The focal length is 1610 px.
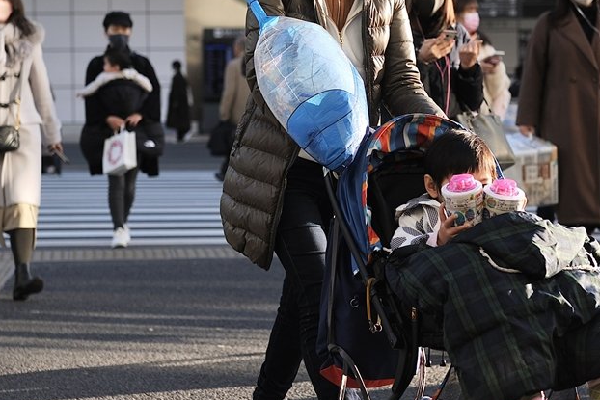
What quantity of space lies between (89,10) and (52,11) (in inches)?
32.2

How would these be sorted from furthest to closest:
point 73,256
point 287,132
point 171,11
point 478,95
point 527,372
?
point 171,11
point 73,256
point 478,95
point 287,132
point 527,372

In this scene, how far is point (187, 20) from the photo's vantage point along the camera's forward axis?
121 feet

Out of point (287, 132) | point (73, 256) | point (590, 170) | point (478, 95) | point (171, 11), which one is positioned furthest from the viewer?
point (171, 11)

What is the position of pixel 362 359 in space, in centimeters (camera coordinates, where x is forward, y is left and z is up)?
(449, -17, -44)

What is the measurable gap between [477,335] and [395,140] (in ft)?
2.51

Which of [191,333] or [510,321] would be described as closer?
[510,321]

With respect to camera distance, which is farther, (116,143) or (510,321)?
(116,143)

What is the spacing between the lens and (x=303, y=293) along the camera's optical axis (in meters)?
4.85

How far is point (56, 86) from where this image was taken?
36.0 meters

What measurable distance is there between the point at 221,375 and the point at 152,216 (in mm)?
8955

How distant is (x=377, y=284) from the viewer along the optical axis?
14.1 feet

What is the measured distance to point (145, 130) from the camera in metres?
12.7

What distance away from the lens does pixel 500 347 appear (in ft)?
12.7

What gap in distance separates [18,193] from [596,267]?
19.6 feet

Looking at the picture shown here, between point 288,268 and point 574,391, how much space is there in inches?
40.8

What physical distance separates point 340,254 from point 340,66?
0.53 m

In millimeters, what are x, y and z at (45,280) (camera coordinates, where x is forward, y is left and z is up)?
(10834, 1708, -538)

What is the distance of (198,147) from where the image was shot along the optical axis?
101ft

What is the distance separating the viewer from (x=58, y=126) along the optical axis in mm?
9755

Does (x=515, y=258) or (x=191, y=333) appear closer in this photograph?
(x=515, y=258)

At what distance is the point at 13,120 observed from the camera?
31.4 feet

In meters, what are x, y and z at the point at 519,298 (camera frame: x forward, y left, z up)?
(3.89, -0.53, -0.24)
